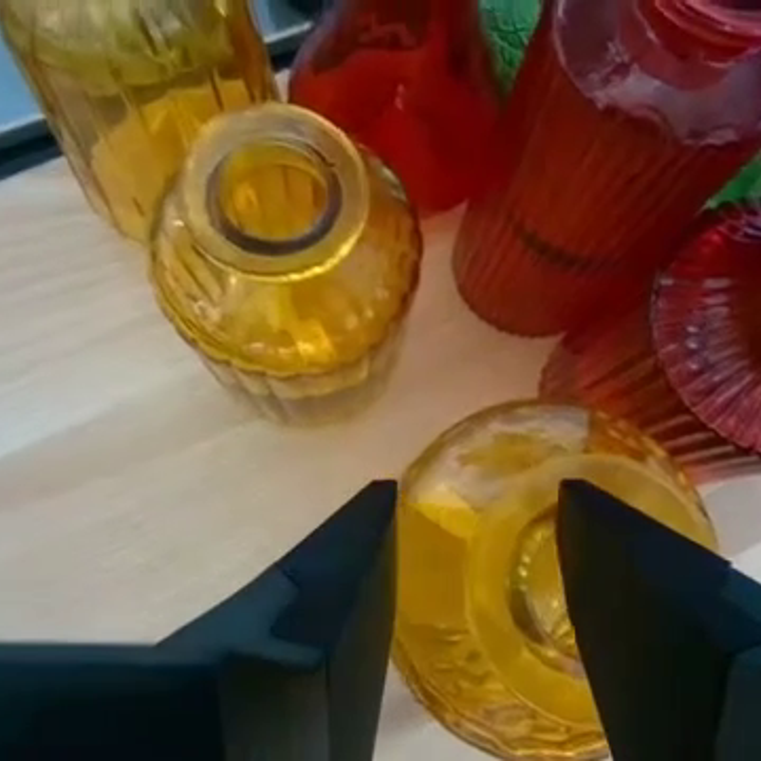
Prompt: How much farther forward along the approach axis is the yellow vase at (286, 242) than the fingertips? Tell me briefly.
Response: Approximately 4.0 centimetres.

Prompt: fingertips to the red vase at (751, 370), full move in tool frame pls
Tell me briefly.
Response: Go 5.6 centimetres right, 1.3 centimetres up and 2.9 centimetres forward.

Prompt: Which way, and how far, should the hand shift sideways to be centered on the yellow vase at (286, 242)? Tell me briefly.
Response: Close to 3.5 centimetres left.

